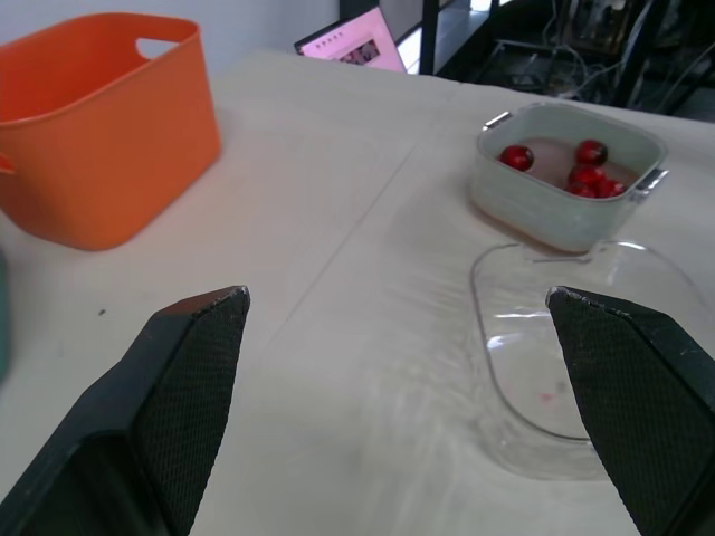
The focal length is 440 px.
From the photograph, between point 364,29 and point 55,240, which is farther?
point 364,29

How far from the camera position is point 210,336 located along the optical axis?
0.078 m

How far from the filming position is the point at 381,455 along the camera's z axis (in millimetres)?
290

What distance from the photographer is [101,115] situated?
371 millimetres

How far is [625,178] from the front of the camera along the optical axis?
43.9cm

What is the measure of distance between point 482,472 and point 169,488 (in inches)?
10.31

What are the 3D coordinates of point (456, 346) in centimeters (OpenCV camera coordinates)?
(7.7, 6.2, 34.7)

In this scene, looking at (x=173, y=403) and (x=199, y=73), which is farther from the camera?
(x=199, y=73)

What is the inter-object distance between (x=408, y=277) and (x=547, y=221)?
133 millimetres

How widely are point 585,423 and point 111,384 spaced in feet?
0.272

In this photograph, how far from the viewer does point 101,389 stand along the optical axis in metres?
0.061

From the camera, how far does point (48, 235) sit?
1.425 ft

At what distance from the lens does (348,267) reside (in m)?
0.412

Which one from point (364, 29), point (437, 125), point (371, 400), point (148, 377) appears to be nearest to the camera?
point (148, 377)

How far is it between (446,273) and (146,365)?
0.359 metres

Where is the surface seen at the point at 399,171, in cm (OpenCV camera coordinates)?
(4.8, -11.3, 52.0)

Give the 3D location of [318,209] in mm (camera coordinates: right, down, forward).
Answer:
(-43, -62, 475)

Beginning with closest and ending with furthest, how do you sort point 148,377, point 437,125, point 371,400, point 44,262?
point 148,377, point 371,400, point 44,262, point 437,125

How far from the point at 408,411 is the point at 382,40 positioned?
0.997 metres

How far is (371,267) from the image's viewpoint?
16.20 inches

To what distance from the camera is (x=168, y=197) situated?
47.9 centimetres

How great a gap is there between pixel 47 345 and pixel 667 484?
0.415 meters

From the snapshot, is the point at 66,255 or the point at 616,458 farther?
the point at 66,255
